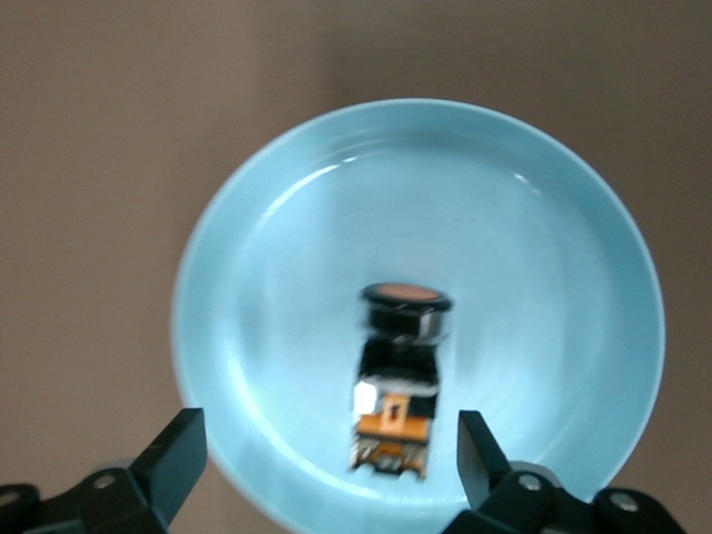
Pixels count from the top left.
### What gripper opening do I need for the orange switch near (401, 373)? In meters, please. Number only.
0.029

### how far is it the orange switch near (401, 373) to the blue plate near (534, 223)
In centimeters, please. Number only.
7.5

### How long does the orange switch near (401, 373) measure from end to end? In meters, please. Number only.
0.071

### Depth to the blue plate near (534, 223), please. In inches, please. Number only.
6.4

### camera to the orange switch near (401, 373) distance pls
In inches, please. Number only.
6.1

